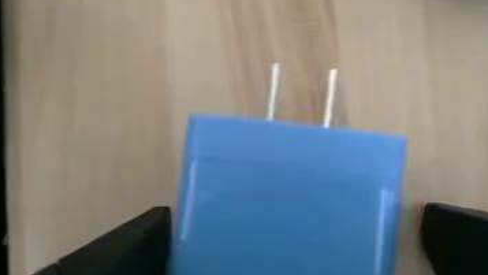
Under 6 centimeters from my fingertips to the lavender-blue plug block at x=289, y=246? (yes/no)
Yes.
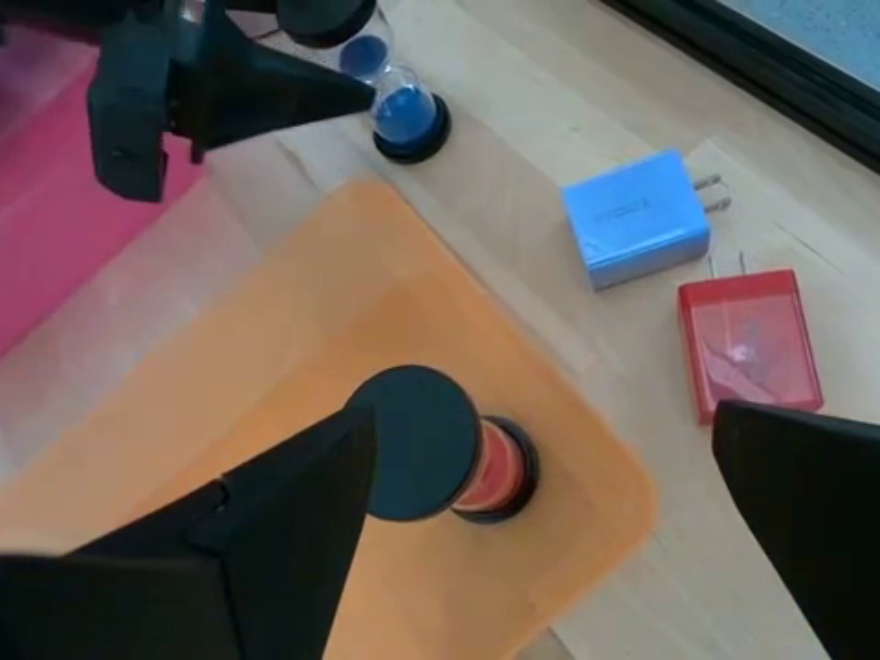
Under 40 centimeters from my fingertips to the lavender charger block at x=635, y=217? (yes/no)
Yes.
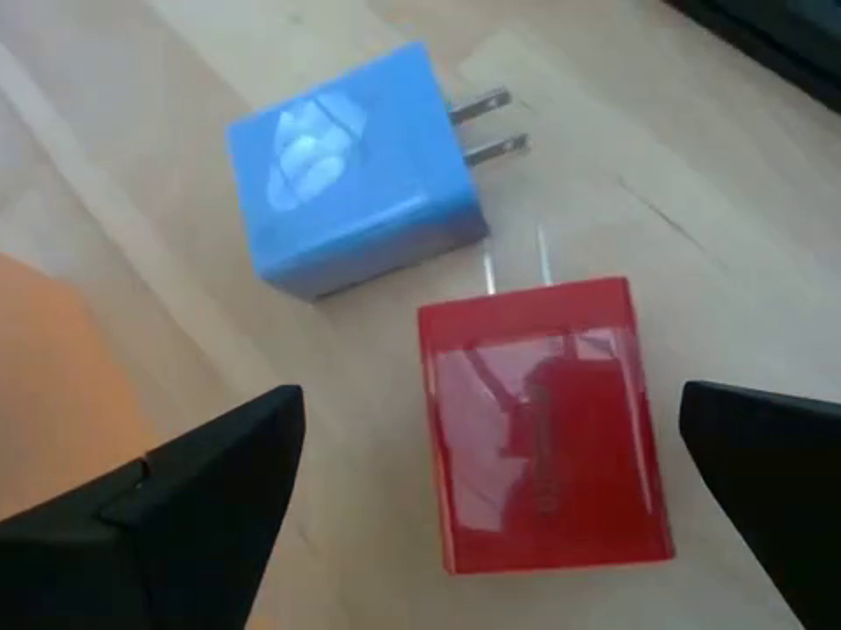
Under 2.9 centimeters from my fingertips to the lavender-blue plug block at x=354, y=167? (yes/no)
No.
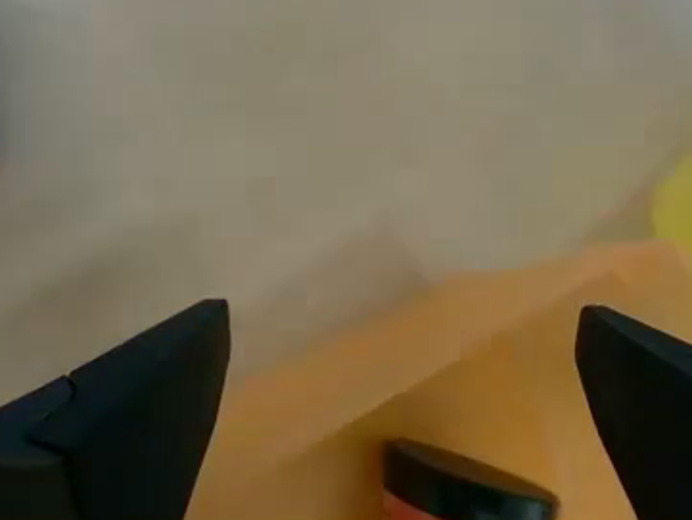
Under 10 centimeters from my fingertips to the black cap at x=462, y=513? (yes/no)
Yes.
